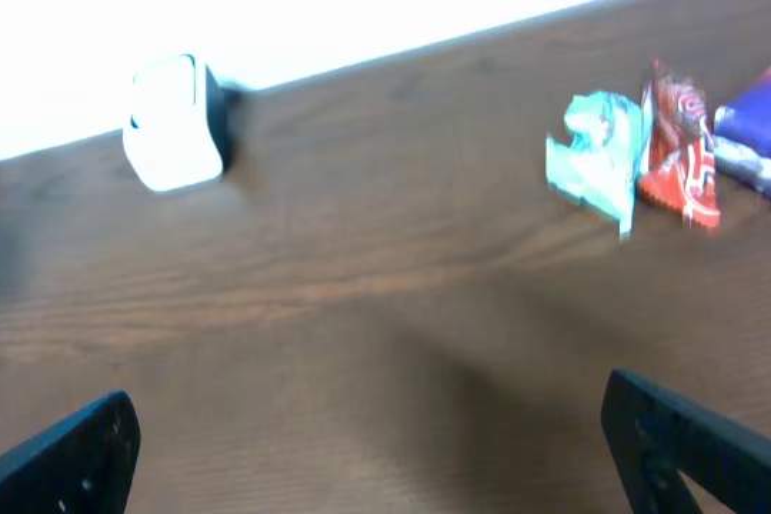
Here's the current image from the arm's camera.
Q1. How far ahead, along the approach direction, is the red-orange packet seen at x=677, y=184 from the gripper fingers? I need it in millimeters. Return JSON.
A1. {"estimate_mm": 207}

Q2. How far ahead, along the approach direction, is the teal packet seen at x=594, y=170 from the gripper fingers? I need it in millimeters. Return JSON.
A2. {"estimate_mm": 227}

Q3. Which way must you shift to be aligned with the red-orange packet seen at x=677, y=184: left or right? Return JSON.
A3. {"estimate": "right"}

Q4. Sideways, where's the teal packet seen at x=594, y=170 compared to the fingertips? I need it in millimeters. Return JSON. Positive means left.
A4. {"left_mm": -154}

